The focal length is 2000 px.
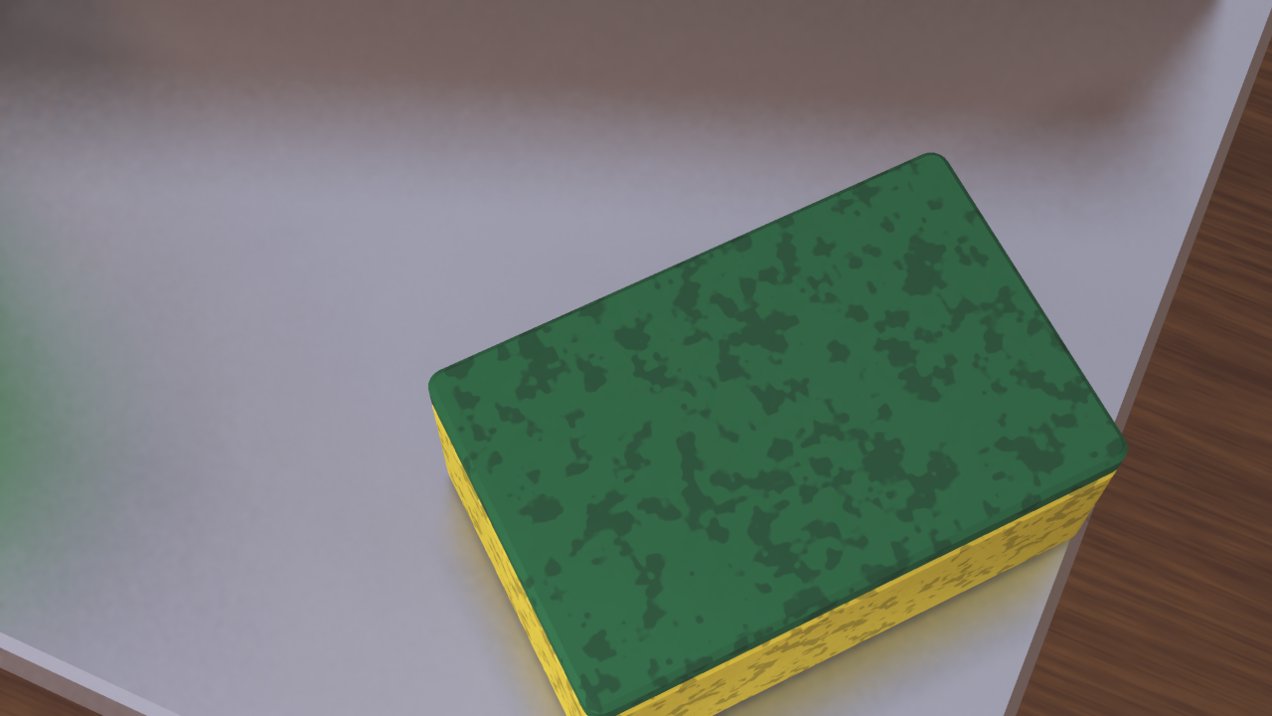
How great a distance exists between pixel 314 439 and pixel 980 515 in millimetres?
115

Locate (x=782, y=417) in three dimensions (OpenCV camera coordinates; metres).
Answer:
(0.022, 0.009, 0.299)

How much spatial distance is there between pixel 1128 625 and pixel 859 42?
843 mm

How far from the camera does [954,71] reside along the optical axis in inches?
14.49

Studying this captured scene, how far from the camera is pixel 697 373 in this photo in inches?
11.89

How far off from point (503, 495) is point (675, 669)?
0.036 meters

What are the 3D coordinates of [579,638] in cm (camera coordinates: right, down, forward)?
(-0.8, 4.0, 28.5)

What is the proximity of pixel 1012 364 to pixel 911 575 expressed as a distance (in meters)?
0.036

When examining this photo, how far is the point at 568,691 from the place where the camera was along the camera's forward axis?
0.968 ft

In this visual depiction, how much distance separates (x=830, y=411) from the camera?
30.0 centimetres

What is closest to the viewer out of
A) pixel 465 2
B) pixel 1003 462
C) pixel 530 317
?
pixel 1003 462

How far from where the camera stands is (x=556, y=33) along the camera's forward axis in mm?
371

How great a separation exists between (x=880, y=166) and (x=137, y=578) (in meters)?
0.148

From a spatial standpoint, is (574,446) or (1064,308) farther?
(1064,308)

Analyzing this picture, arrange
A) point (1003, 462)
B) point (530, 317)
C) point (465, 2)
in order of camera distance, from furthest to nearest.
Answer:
1. point (465, 2)
2. point (530, 317)
3. point (1003, 462)

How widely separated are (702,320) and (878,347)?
27 mm

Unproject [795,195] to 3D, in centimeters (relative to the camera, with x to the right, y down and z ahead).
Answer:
(2.9, -2.9, 35.8)

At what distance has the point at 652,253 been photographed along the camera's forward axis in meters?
0.353

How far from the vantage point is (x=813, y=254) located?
0.310 meters

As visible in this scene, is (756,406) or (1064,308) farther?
(1064,308)

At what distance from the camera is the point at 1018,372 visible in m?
0.302

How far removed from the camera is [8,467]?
336 mm
